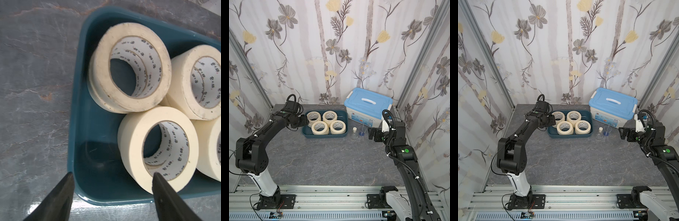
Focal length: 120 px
Moving forward 0.04 meters along where it's aimed, does the hand stay short of the tray at 77,95?
yes

Sideways and up-down adjustment to point the claw at the tray at 77,95? No need to be exact.
Shift it 0.04 meters to the left and 0.03 meters up.

